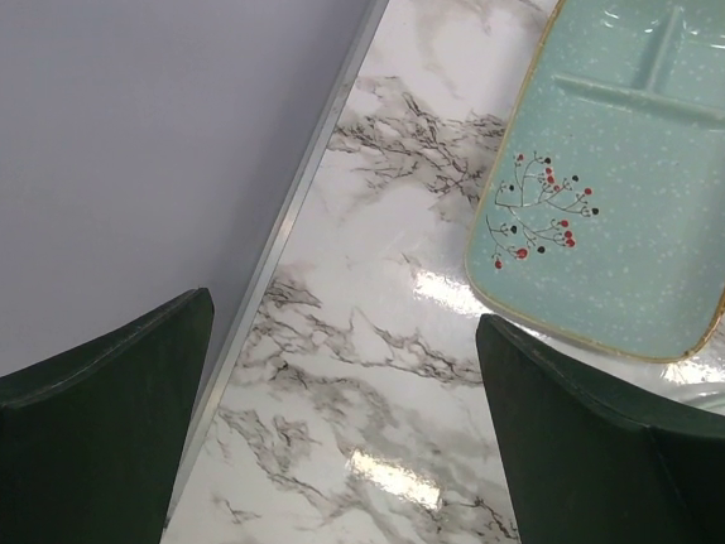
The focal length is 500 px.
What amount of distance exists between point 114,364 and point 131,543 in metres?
0.041

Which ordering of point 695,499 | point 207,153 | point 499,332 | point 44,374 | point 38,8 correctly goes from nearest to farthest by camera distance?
point 695,499, point 44,374, point 499,332, point 38,8, point 207,153

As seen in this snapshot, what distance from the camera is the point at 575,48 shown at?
11.54 inches

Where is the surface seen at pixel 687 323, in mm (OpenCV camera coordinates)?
(170, 27, 258)

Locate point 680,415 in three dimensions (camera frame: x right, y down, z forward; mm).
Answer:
(50, 23, 78)

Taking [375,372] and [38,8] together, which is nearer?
[38,8]

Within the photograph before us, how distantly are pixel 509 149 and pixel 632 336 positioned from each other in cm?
12.4

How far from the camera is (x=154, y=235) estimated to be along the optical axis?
0.274 meters

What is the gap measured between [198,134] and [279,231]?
93 mm

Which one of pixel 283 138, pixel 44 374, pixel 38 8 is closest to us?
pixel 44 374

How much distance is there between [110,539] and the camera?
10.2cm

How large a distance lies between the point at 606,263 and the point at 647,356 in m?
0.056

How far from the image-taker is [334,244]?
1.098ft

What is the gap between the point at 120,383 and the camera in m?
0.107

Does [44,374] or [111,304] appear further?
[111,304]

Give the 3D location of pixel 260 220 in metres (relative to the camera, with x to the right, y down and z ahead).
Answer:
(-0.072, -0.037, 0.349)

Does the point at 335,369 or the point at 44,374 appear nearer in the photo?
the point at 44,374

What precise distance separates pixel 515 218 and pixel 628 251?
2.55 inches

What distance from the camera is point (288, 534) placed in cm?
31.3

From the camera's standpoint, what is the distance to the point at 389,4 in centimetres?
35.2

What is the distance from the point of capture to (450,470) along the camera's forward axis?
29.6 centimetres

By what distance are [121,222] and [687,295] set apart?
0.300 m

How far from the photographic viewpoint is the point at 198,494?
33.2cm
